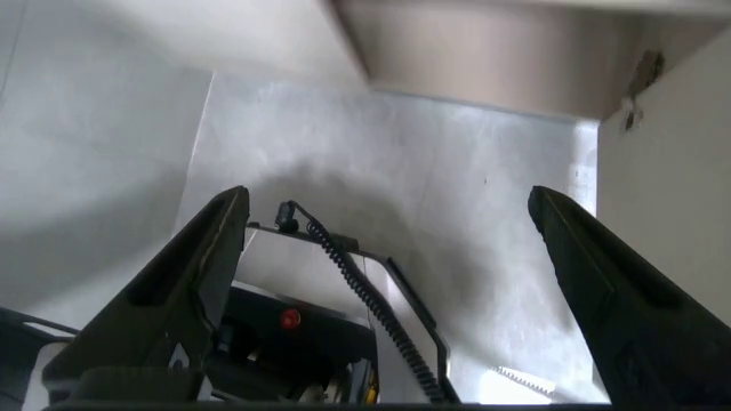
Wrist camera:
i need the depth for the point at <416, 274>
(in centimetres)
~77.4 centimetres
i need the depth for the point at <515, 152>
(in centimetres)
~74.7 centimetres
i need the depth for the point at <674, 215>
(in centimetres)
~35.5 centimetres
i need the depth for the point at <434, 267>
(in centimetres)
~76.7 centimetres
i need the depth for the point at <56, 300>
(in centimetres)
~68.2 centimetres
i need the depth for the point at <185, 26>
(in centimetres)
~52.9 centimetres
